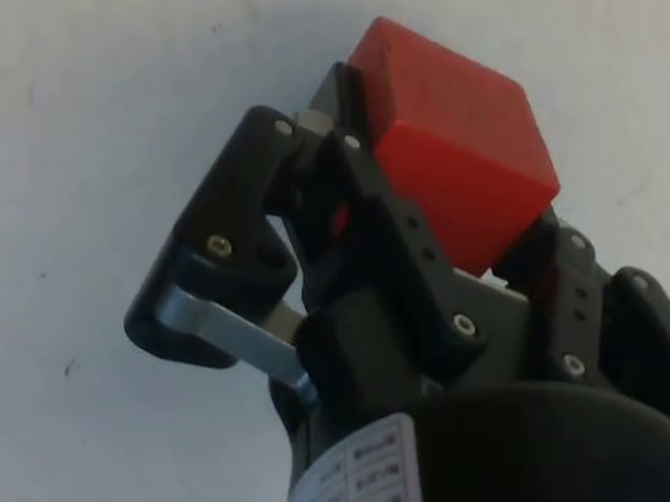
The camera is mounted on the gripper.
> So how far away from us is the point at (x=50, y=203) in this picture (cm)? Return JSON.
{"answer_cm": 40.0}
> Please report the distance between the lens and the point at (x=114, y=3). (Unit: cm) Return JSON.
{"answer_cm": 33.8}
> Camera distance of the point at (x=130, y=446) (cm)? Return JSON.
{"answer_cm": 52.7}
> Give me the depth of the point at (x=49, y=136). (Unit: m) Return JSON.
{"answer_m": 0.376}
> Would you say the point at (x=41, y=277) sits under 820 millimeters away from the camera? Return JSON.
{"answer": true}
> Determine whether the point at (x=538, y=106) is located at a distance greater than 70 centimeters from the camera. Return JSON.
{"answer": false}
